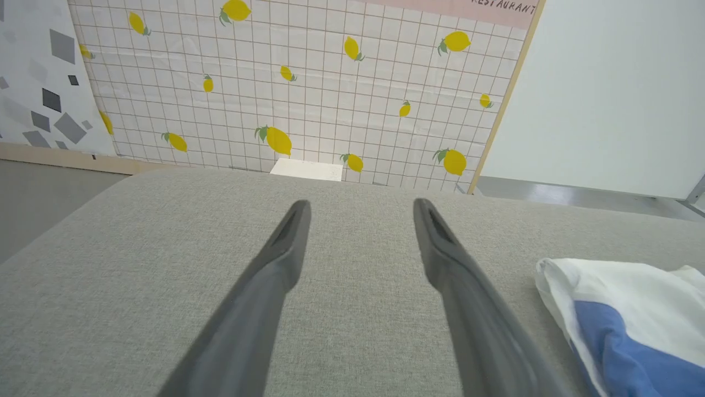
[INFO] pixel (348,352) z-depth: 19 centimetres.
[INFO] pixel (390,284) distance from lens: 25 centimetres.
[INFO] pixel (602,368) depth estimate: 19 centimetres.
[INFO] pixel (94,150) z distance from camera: 96 centimetres.
